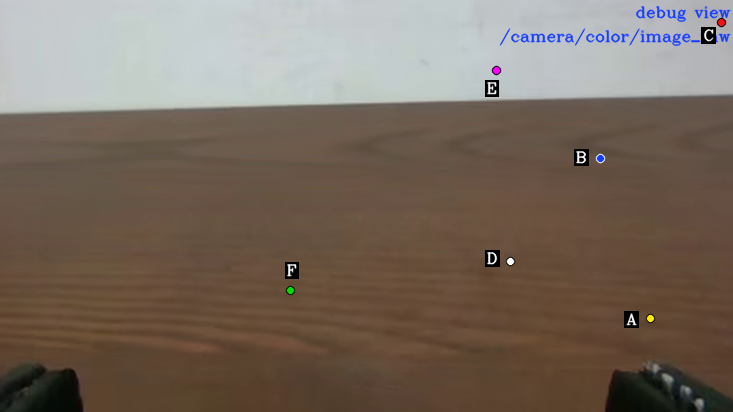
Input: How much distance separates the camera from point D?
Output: 15.3 inches.
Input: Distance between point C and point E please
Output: 8.5 inches.
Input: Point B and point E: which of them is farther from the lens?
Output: Point E.
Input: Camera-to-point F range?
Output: 14.6 inches.
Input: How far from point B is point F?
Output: 11.7 inches.
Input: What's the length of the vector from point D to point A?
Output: 3.5 inches.
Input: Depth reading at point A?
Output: 13.4 inches.
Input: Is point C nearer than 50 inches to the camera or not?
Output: Yes.
